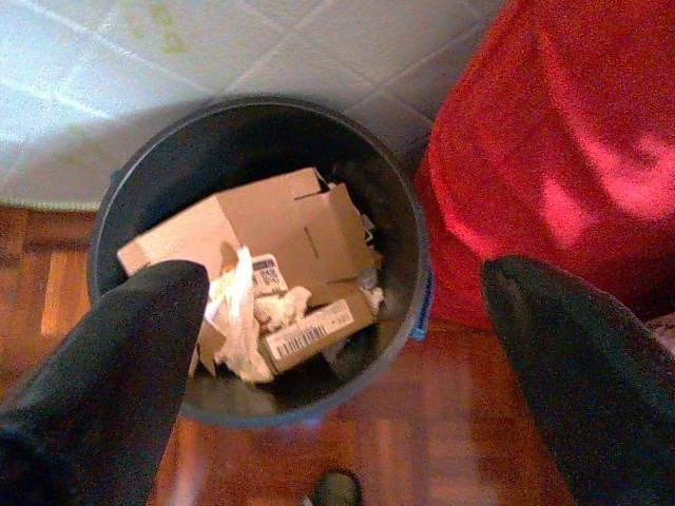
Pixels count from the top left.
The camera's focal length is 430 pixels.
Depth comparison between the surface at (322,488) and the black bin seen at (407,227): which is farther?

The surface at (322,488).

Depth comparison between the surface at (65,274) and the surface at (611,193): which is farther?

The surface at (65,274).

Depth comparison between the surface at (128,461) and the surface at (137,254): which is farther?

The surface at (137,254).

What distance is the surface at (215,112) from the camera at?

45.2 centimetres.

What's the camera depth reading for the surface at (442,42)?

40.0 centimetres.

